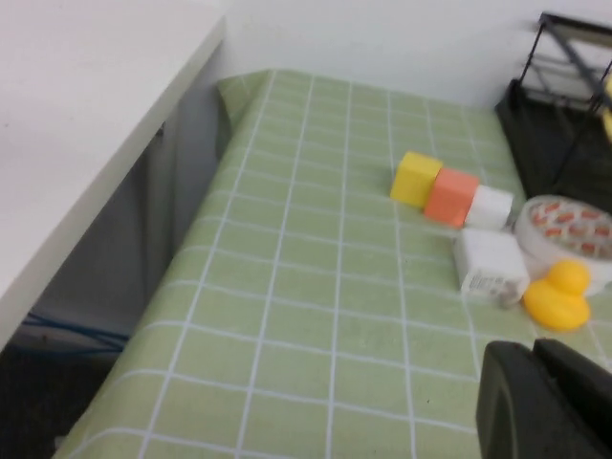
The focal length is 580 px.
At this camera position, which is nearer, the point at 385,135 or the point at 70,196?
the point at 70,196

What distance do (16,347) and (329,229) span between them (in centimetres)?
98.2

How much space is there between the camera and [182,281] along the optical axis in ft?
1.298

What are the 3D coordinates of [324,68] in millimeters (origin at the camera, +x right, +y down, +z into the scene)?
(29, -230, 768)

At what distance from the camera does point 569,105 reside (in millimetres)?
763

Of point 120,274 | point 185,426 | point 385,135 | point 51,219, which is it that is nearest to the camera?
point 185,426

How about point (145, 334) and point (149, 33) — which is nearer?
point (145, 334)

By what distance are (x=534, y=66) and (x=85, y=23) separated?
0.541 m

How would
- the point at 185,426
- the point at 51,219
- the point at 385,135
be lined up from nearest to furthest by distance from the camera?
the point at 185,426 → the point at 51,219 → the point at 385,135

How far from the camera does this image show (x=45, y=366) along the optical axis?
1.199 metres

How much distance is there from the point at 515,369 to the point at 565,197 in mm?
482

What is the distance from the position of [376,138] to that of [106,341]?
2.545ft

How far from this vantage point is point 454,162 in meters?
0.626

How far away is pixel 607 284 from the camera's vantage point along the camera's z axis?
48.6 cm

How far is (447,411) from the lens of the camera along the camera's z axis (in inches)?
13.68

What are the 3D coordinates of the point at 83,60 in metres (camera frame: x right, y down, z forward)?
(-0.212, -0.176, 0.567)

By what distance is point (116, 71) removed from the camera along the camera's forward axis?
0.561m

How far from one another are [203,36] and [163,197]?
28.9cm

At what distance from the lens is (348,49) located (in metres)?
0.751

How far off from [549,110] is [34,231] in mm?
647

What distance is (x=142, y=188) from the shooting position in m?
0.912

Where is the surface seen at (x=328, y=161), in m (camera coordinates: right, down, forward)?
(0.026, -0.081, 0.576)

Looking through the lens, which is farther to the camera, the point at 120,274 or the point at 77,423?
the point at 120,274
